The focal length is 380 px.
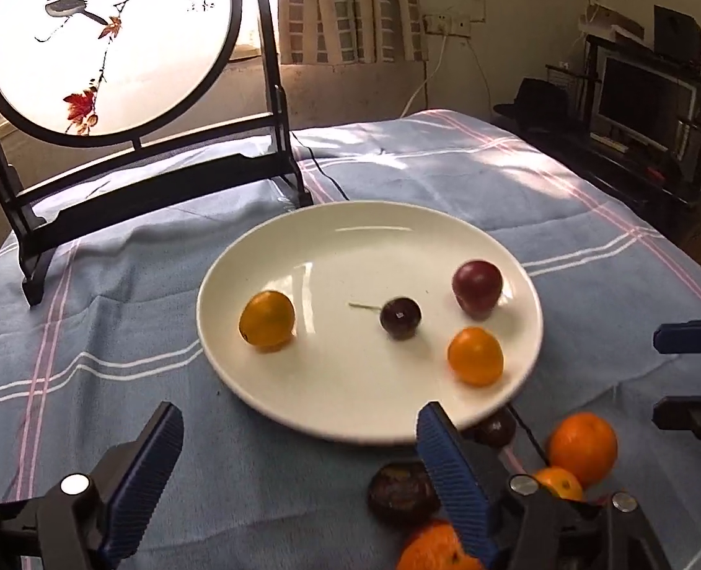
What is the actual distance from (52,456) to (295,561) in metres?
0.180

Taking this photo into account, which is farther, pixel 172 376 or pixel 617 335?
pixel 617 335

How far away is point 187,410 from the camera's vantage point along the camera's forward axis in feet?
0.738

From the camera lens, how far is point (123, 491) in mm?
63

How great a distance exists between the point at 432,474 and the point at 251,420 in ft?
0.485

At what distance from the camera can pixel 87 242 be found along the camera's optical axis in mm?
388

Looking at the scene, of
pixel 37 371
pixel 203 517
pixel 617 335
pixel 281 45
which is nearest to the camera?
pixel 203 517

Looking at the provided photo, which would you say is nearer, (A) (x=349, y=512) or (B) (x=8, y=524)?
(B) (x=8, y=524)

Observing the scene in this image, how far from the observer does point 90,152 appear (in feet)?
2.883

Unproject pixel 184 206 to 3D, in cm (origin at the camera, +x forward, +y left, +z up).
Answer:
(45.6, 21.3, 10.5)

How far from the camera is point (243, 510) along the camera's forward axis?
6.75 inches

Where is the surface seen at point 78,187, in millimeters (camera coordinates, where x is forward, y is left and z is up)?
(537, 475, 186)

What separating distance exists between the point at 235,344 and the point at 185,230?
0.224m

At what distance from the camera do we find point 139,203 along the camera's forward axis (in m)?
0.393

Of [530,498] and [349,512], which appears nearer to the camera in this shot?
[530,498]

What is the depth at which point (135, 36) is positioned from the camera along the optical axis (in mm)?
293

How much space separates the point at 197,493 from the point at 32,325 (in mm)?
270

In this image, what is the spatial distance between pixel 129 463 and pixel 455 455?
3.14 inches

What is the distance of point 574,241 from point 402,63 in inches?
37.75

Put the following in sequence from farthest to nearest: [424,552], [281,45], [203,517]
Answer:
1. [281,45]
2. [203,517]
3. [424,552]

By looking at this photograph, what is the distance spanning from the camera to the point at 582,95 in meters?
1.225

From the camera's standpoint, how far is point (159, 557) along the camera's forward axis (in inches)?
5.68

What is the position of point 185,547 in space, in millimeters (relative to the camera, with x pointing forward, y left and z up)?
(152, 83, -139)
